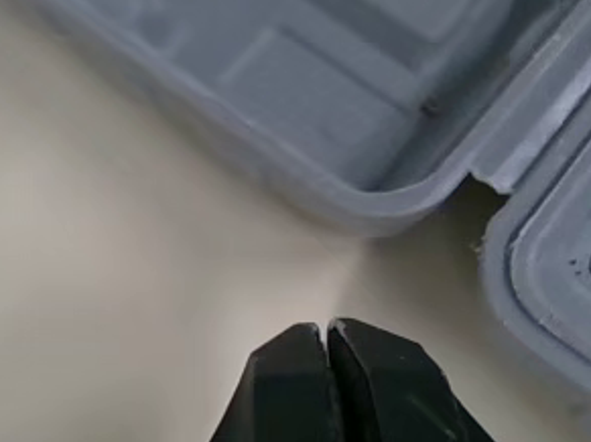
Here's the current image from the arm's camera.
Prompt: How much distance separates the camera from the spot at pixel x=218, y=15? Reply in plain English.
Response: Maybe 15.8 centimeters.

Prompt: Compute the depth of the spot at pixel x=35, y=193 in camera coordinates. Reply in plain English.
Response: It's about 14.2 centimeters away.

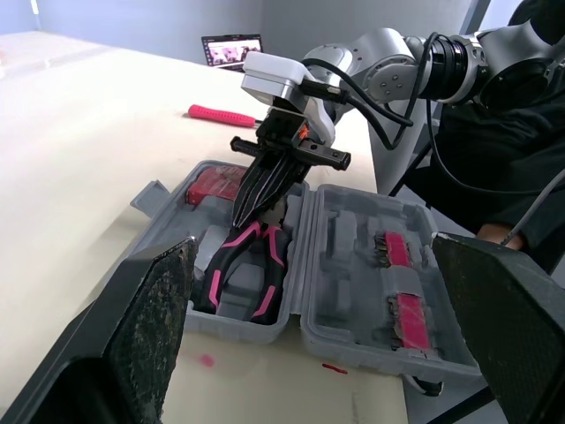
Prompt: How much distance separates the camera from the spot at pixel x=318, y=250? Reply in plain English.
Response: Maybe 26.3 centimeters.

Prompt: Compute the depth of the spot at pixel x=244, y=77 in camera coordinates. Reply in plain English.
Response: It's about 23.8 centimeters away.

